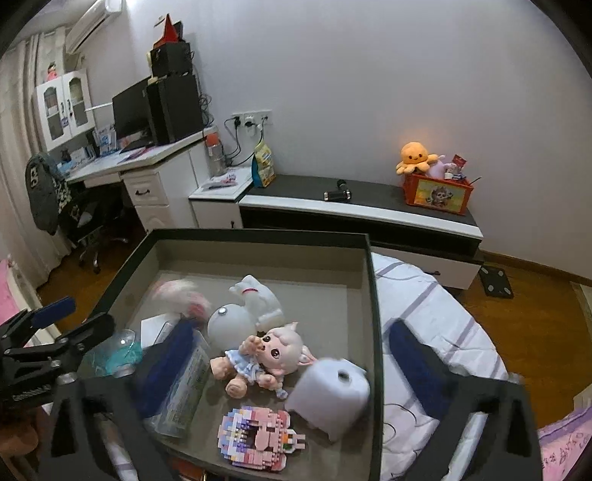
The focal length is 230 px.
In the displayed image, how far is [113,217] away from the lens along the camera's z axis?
1400 millimetres

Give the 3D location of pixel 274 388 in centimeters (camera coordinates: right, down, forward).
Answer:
(-1.6, 11.2, 15.3)

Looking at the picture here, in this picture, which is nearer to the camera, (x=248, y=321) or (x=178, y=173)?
(x=248, y=321)

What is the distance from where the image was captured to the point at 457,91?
768 mm

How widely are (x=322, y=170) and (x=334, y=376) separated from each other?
4.057ft

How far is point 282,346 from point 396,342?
0.318 feet

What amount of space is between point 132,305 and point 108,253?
6.129 ft

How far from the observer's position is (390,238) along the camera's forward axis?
99.1cm

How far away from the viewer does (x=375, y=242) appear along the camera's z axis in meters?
0.997

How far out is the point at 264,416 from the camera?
0.431 ft

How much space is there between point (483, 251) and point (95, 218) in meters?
2.722

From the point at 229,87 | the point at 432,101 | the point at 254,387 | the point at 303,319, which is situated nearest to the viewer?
the point at 254,387

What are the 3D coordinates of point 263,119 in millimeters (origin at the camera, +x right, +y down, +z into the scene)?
(-173, -671, 1169)

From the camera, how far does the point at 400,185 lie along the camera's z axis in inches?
46.34

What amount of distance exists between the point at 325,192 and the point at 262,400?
3.424 feet

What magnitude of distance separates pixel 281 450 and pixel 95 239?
6.892ft

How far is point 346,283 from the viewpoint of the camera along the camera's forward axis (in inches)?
10.25

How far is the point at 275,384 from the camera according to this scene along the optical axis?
5.98 inches

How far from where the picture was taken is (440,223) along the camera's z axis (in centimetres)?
89.0

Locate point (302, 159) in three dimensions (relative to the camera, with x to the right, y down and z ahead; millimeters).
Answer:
(37, -453, 1260)

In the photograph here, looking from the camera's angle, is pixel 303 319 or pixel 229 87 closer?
pixel 303 319

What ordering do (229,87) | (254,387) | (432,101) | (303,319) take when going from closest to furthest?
1. (254,387)
2. (303,319)
3. (432,101)
4. (229,87)
